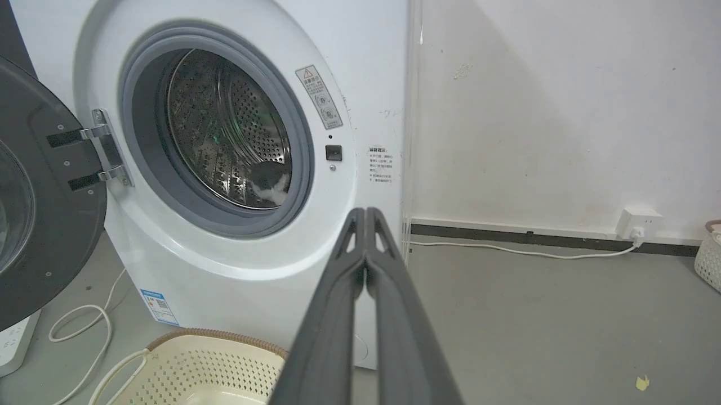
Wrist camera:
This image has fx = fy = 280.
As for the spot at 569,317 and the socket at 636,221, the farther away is the socket at 636,221.
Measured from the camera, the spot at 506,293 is 75.0 cm away.
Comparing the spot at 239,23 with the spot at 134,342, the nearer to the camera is the spot at 239,23.
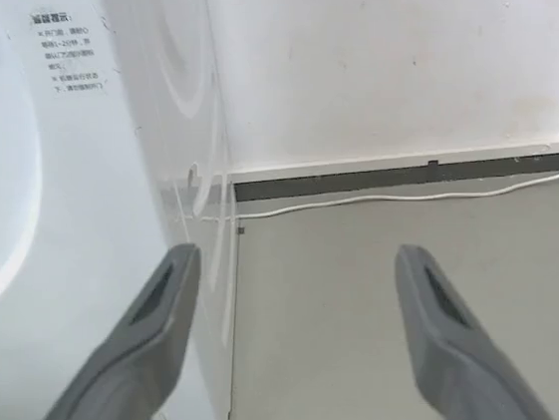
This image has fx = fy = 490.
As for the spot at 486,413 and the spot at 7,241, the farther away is the spot at 7,241.
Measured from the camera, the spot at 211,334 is 51.9 cm away.
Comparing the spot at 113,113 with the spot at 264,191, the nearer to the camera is the spot at 113,113.
